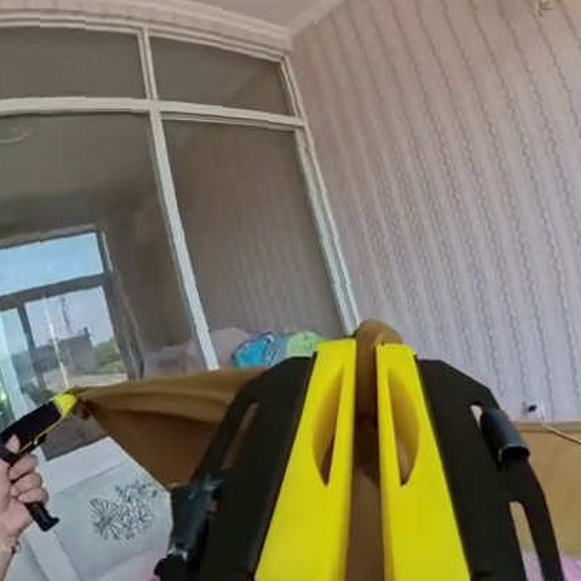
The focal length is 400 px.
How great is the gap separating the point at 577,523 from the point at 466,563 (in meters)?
1.016

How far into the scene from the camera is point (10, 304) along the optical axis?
3.922 feet

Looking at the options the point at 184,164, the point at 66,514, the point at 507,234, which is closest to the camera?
the point at 66,514

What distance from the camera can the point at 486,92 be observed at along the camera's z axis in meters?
1.268

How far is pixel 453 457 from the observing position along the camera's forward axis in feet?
0.232

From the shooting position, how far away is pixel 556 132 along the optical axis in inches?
43.71

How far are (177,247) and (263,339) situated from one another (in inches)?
22.67

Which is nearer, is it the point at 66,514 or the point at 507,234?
the point at 66,514

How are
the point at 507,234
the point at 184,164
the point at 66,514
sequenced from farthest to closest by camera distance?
1. the point at 184,164
2. the point at 507,234
3. the point at 66,514

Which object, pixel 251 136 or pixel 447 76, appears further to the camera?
pixel 251 136

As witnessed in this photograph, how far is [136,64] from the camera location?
1481 mm

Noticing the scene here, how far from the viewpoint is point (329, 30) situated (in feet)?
5.711

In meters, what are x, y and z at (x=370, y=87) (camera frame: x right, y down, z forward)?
(0.322, -0.909, 1.643)

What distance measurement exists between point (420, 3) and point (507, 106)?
0.595 meters

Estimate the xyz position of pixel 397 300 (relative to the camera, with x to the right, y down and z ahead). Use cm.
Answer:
(48.6, 3.9, 177.3)

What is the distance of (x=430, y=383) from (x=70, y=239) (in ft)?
4.996

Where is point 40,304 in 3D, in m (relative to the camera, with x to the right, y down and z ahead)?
(-0.871, 0.024, 1.263)

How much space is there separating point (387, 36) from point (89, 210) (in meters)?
1.381

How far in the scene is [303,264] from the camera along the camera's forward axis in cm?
194.6

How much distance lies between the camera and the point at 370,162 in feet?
5.673

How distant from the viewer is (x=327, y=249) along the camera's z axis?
1.954m

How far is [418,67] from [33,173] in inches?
58.85

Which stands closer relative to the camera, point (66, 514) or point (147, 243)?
point (66, 514)
